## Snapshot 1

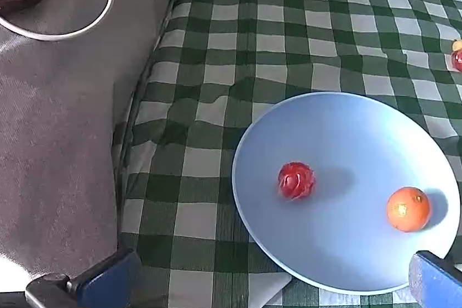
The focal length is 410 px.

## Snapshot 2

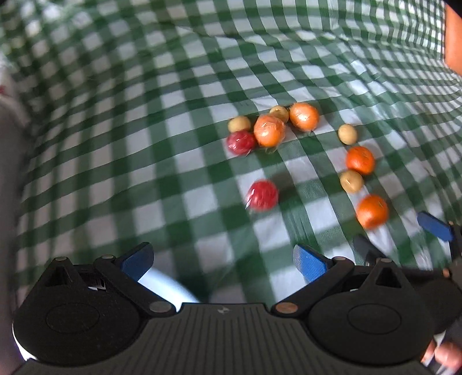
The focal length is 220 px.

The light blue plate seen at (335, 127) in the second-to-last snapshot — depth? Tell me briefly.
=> It's about 384mm away.
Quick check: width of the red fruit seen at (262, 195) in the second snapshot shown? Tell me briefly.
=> Just about 32mm.
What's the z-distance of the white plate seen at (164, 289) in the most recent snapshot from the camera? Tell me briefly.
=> The camera is 169mm from the white plate seen at (164, 289) in the most recent snapshot.
